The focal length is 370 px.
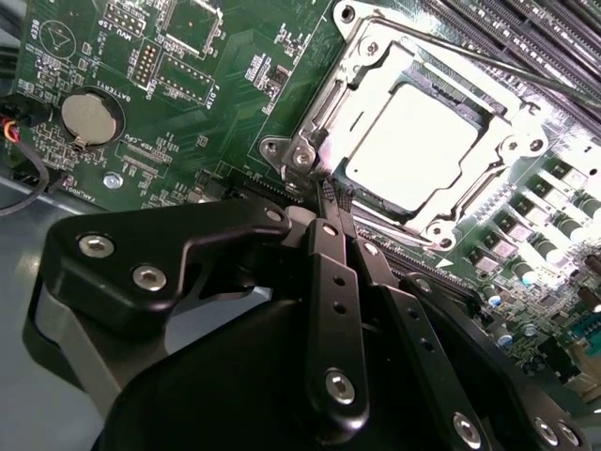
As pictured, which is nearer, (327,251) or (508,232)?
(327,251)

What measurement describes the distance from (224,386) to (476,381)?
0.07m

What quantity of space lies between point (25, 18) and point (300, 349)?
146mm

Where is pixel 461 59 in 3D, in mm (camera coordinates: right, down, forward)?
(59, -60, 135)

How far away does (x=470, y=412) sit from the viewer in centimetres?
7.0

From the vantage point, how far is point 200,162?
6.13 inches

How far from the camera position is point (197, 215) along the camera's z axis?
9.7 cm

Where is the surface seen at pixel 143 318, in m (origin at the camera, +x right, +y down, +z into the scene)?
(-0.029, 0.018, 0.068)

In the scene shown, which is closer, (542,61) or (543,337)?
(542,61)

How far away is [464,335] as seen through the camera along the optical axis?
102mm

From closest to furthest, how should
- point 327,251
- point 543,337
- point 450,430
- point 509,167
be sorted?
1. point 450,430
2. point 327,251
3. point 509,167
4. point 543,337

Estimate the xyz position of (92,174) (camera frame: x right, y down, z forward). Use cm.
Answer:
(-8.8, -2.1, 15.8)

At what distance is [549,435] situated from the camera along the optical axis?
75 mm

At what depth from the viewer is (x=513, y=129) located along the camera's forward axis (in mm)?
145

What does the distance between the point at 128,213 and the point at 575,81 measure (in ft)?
0.53

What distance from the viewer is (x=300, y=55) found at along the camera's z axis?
135mm

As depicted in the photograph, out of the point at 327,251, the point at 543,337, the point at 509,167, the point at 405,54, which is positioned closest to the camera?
the point at 327,251

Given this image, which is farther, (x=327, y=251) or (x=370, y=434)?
(x=327, y=251)

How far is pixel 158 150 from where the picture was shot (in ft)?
0.50

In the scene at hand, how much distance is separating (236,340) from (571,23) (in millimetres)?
151

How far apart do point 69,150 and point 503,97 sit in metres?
0.17

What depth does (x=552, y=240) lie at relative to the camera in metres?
0.18

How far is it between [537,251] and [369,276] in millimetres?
118
